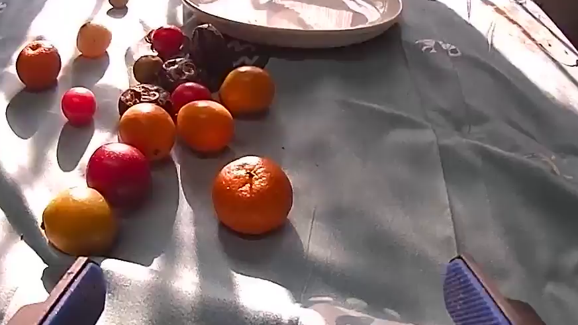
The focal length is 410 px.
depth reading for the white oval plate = 48.6 centimeters
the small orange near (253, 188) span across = 4.4 centimeters
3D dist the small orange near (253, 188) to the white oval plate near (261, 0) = 33.7 centimeters
